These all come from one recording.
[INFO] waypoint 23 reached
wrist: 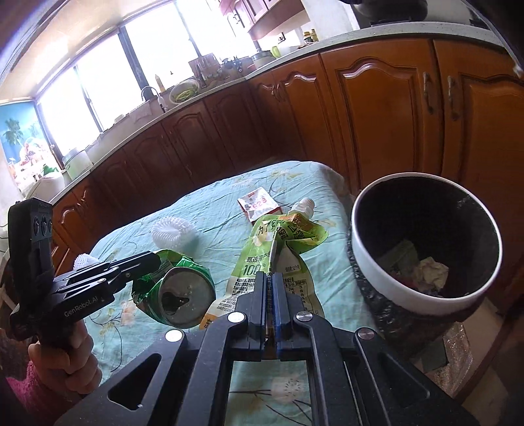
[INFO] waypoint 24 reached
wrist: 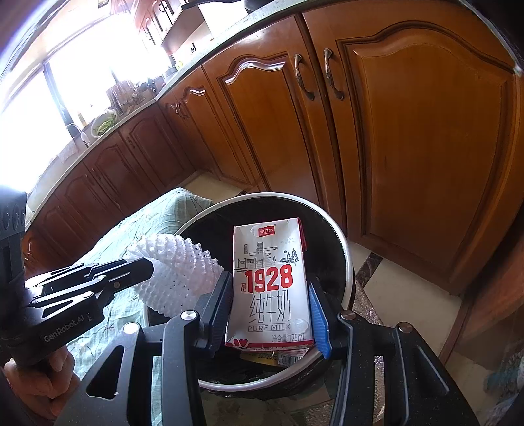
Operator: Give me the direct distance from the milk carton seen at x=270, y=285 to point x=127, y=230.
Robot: 15.9in.
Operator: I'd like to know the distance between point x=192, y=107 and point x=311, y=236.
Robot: 37.0in.
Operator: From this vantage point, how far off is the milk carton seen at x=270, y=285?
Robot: 4.4in.
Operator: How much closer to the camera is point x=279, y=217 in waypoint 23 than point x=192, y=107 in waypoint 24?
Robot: 25.6in.
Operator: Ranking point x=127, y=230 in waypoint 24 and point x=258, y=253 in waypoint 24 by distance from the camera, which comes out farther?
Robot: Point x=127, y=230 in waypoint 24.
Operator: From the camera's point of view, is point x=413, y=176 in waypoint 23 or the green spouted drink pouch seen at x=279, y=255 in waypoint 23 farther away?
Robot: Point x=413, y=176 in waypoint 23.
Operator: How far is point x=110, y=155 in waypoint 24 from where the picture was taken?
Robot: 42.1in.
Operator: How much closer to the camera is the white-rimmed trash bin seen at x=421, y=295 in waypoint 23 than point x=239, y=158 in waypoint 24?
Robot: 29.2in.
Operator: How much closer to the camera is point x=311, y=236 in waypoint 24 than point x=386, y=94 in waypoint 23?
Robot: 8.4in.
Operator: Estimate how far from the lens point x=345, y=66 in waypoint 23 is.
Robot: 18.7in.
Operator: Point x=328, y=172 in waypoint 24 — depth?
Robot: 20.3in.
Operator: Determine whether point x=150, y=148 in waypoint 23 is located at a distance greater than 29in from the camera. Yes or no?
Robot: Yes.
